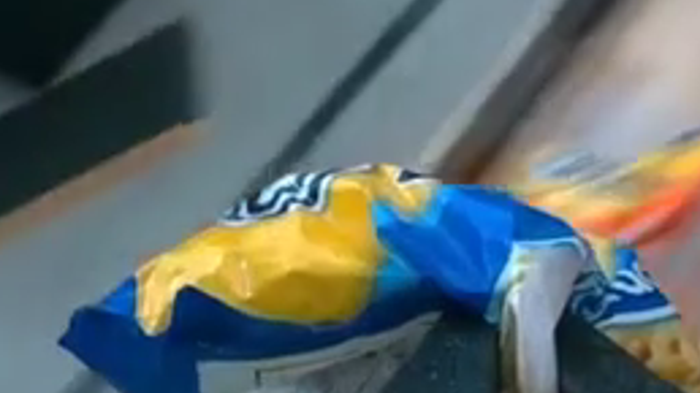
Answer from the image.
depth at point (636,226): 1.1ft.
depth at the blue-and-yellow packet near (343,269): 0.3ft.
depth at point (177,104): 7.1ft.
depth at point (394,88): 6.1ft.
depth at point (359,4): 6.8ft.
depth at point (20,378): 6.1ft.
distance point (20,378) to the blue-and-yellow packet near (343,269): 6.3ft.
